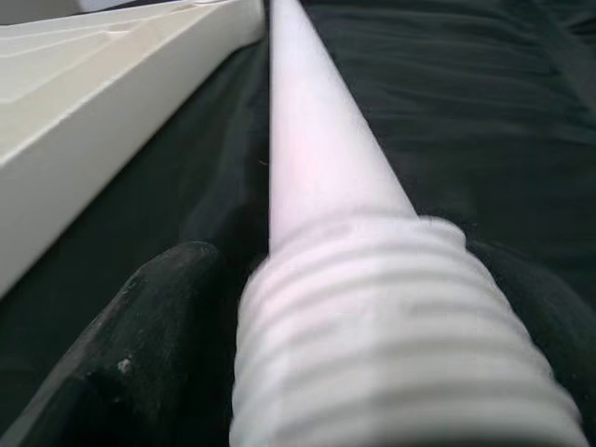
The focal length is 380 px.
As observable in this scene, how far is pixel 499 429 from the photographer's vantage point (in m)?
0.049

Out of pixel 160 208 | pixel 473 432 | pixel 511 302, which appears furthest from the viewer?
pixel 160 208

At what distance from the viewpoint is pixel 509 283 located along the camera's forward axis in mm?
73

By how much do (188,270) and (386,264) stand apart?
1.54 inches

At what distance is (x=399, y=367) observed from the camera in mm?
56

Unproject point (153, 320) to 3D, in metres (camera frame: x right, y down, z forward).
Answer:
(-0.024, 0.017, 0.063)

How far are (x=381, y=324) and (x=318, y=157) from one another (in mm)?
53

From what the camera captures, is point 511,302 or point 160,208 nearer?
point 511,302

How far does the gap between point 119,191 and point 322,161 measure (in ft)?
0.295

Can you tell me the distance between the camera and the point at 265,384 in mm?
59

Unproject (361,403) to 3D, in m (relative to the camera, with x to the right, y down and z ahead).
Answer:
(0.009, 0.026, 0.052)

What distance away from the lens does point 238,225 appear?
0.409ft

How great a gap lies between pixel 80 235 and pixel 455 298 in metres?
0.120

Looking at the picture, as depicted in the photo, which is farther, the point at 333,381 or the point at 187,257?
the point at 187,257

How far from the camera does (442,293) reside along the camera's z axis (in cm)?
6.4

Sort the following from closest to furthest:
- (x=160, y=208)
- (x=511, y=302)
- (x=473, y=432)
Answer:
(x=473, y=432), (x=511, y=302), (x=160, y=208)

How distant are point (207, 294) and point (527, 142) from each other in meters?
0.160

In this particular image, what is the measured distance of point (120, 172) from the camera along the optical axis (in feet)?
0.511

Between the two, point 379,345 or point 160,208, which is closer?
point 379,345

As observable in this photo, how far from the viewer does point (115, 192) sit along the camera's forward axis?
0.146 meters

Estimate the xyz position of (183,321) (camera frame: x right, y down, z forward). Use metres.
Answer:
(-0.020, 0.018, 0.067)

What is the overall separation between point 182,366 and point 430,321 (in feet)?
0.140

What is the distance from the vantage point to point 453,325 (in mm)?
61
